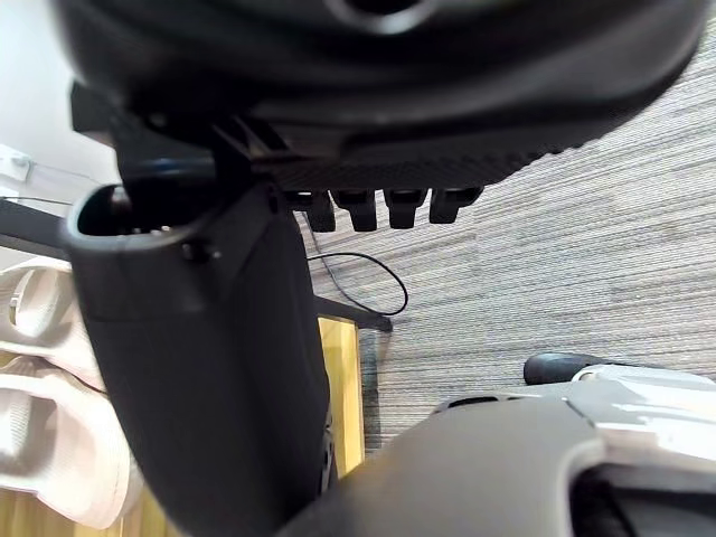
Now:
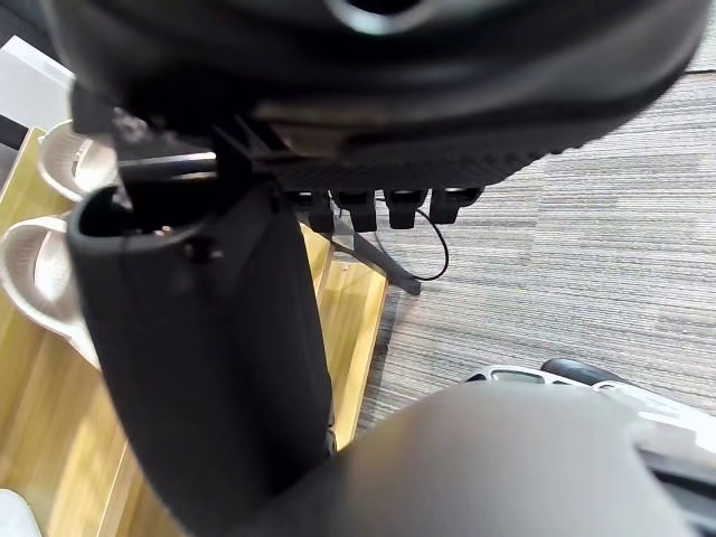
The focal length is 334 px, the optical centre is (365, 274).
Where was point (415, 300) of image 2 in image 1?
[389, 336]
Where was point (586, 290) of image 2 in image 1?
[539, 283]
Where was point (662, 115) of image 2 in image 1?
hidden
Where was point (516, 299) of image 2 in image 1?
[480, 309]
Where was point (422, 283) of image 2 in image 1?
[391, 318]
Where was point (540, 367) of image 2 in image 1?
[523, 368]
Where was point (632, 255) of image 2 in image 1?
[568, 241]
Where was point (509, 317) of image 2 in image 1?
[480, 327]
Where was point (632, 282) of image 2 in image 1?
[576, 265]
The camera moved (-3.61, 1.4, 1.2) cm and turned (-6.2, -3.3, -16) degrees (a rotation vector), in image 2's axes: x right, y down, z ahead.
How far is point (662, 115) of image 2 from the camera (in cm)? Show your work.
Match in image 1: hidden, so can't triangulate
Estimated depth: about 53.5 cm
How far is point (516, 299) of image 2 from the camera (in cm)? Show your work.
Match in image 1: (480, 309)
Lens distortion: small
Corrected for the turn = (480, 309) rotated by (6.2, 3.3, 16) degrees = (491, 307)
Shift in x = 491 - 516 = -25 px
Pixels from centre = 491 - 365 = 126 px
Depth = (focal length * move right - pixels from centre * move ahead) / shift = (334 * (-3.61) - 126 * 1.2) / (-25) = (-1205.74 - 151.2) / (-25) = -1356.94 / (-25) = 54.3 cm
